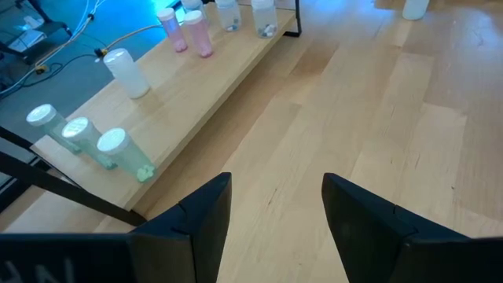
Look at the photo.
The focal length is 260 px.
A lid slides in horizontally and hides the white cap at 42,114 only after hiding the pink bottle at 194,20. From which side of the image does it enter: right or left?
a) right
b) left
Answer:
a)
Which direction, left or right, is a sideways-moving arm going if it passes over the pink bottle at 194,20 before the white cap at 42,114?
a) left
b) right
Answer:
a)
